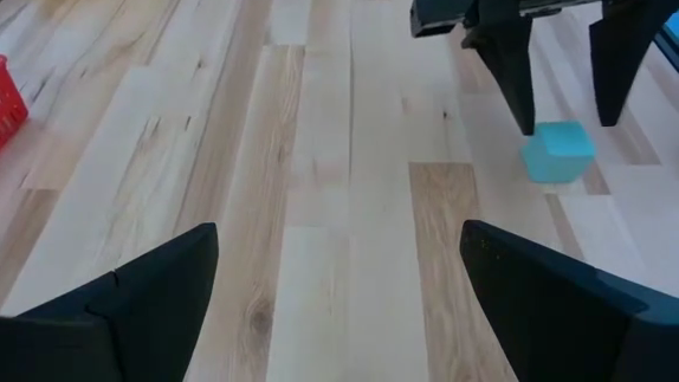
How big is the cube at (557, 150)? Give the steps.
Physical span ≈ 4.1 cm
Edge pixels: (556, 122), (559, 183)
Apparent span = √((559 − 556)² + (183 − 122)²) = 61 px
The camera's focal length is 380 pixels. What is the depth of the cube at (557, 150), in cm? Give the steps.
Depth = focal length × physical span ÷ apparent span = 380 × 4.1 ÷ 61 = 25.5 cm
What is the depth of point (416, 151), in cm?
29.5
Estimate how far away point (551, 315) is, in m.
0.072
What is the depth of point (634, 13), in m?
0.225
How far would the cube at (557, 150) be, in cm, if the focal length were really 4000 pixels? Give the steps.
Depth = focal length × physical span ÷ apparent span = 4000 × 4.1 ÷ 61 = 268.9 cm
